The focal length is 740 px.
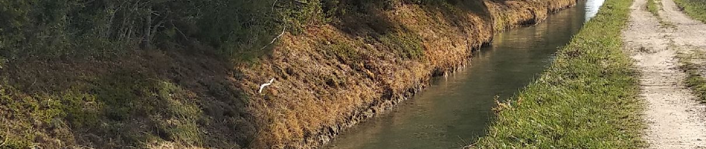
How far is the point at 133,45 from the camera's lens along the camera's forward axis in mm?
14027

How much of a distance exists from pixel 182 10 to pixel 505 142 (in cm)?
679

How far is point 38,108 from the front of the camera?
410 inches

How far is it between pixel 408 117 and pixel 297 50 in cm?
327

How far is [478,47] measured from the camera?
3374cm

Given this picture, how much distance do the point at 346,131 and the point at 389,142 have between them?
4.92 feet

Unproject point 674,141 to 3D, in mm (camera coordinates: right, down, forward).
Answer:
(5360, 1116, 12054)

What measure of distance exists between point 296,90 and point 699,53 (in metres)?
15.8

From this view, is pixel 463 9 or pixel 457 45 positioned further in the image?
pixel 463 9

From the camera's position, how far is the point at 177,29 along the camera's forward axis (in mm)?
15386

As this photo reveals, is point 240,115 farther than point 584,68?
No

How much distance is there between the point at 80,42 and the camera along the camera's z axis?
12.5m

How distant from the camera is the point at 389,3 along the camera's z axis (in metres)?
26.6

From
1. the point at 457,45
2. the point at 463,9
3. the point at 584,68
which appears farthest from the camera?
the point at 463,9

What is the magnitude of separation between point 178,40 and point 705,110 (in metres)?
10.9

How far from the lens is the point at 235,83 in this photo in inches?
607

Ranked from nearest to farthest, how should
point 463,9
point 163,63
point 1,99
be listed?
point 1,99 < point 163,63 < point 463,9

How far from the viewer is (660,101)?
15859 mm

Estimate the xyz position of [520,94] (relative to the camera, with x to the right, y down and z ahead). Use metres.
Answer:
(4.21, 0.51, 18.42)

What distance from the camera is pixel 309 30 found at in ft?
67.7

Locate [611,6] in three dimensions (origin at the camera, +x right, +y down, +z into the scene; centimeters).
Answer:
(1990, -521, 5612)

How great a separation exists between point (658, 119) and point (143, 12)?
9863 millimetres

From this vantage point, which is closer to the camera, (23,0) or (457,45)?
(23,0)
